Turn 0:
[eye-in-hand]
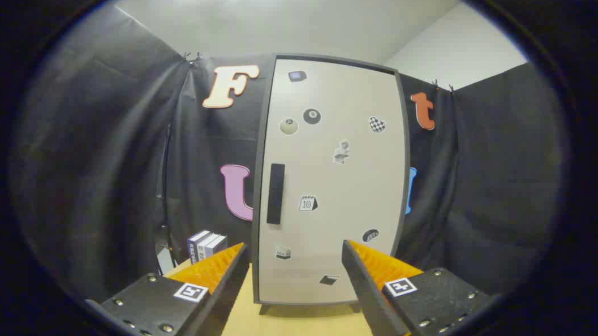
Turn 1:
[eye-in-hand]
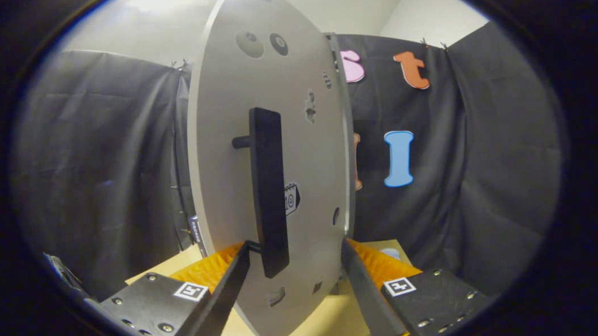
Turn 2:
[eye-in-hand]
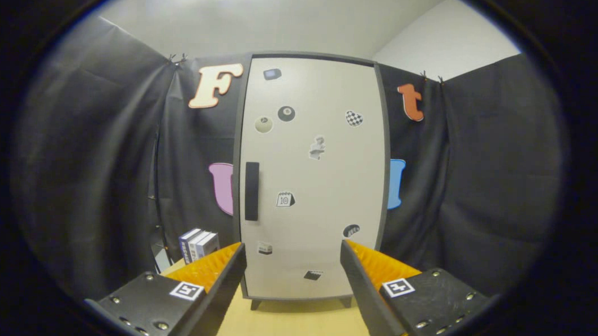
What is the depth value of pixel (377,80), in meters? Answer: about 0.348 metres
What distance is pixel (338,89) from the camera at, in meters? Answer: about 0.342 metres
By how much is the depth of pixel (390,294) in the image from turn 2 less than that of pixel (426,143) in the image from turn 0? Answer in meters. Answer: 0.876 metres
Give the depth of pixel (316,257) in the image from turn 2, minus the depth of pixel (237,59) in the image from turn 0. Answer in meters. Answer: -0.550 metres
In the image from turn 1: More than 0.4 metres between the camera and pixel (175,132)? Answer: yes
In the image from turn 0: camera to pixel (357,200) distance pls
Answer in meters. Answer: about 0.411 metres
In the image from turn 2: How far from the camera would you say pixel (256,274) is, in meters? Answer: about 0.341 metres
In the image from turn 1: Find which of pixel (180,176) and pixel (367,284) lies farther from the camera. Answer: pixel (180,176)
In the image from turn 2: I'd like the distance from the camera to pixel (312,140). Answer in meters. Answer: about 0.340 metres
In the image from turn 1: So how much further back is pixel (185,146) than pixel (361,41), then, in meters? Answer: about 0.172 metres
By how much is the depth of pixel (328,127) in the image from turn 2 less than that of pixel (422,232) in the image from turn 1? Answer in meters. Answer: 0.444 metres
